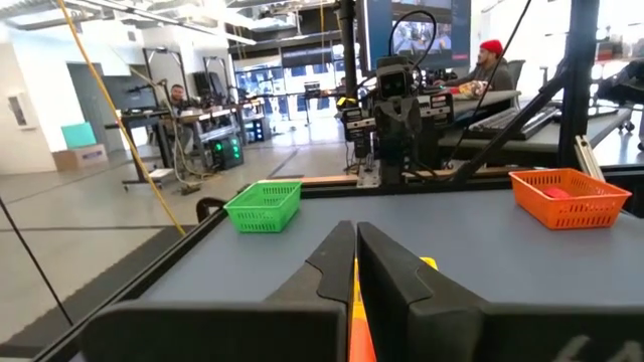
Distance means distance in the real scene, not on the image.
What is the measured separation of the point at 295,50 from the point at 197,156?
6.771ft

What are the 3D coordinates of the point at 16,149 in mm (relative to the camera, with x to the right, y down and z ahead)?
(-4503, -505, 4712)

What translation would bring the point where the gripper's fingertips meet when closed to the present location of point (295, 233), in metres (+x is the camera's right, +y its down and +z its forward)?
(-0.064, 0.072, 0.486)

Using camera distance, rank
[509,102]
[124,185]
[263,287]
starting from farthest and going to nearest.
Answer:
[124,185] → [509,102] → [263,287]

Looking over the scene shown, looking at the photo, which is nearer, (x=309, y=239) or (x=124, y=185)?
(x=309, y=239)

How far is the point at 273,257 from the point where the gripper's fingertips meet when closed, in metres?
0.429

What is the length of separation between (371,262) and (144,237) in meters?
3.058

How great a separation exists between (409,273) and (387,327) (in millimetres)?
14

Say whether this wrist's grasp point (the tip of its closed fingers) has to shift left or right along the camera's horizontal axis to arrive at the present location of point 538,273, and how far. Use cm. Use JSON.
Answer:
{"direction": "right", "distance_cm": 25.3}

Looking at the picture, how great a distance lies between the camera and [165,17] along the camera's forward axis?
4458 mm

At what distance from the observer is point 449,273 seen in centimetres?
42.1

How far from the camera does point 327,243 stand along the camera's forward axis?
3.46 inches

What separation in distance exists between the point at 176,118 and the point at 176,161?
55.7 centimetres

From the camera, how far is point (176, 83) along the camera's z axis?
4.193 meters

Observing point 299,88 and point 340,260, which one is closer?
point 340,260

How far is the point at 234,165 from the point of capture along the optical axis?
453.3cm

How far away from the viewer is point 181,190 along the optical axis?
375.6 centimetres

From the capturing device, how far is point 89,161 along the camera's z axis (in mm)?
5042

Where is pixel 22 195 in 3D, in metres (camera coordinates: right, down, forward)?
(-3.848, 0.150, 4.106)

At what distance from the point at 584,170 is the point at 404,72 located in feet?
1.356

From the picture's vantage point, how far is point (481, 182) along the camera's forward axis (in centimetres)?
71.0

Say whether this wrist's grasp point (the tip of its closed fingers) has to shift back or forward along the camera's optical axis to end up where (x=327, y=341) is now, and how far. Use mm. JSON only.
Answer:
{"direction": "back", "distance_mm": 74}

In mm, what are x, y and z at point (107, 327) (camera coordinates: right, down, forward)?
(-23, 15, 35)

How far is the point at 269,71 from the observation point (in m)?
4.843

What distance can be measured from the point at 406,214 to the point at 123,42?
5443 mm

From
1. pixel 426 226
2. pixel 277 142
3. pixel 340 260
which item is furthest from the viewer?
pixel 277 142

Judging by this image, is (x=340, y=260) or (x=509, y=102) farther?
(x=509, y=102)
